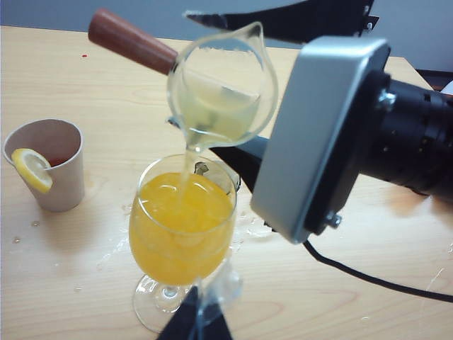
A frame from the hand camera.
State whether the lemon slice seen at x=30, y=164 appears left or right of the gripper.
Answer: Left
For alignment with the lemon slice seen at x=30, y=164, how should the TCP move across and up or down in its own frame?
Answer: 181 mm to the left; 62 mm down
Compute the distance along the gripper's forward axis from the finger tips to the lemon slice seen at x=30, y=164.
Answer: 201 mm
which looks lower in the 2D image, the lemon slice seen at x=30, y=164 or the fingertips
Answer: The fingertips
